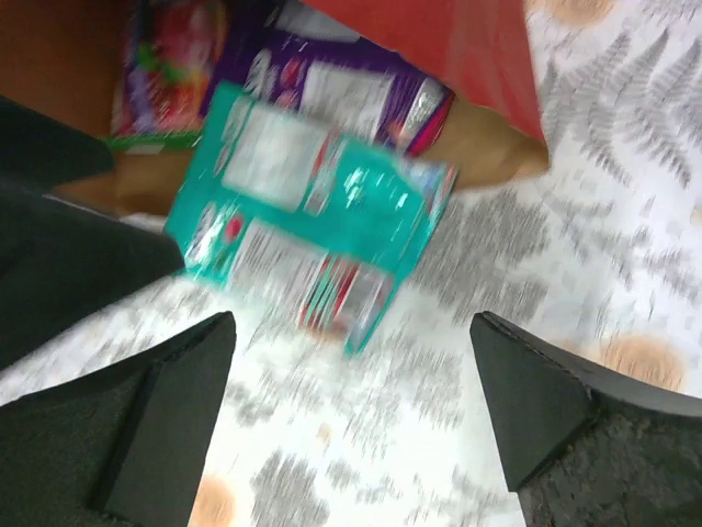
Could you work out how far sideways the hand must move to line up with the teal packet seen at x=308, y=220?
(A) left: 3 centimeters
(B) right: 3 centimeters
(A)
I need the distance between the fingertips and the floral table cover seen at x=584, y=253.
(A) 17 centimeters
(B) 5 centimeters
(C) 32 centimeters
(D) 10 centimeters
(A)
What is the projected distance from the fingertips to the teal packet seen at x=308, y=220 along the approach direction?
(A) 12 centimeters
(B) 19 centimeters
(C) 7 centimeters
(A)
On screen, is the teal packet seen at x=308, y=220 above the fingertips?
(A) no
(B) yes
(B)
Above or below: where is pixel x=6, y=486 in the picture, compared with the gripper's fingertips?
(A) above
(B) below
(B)
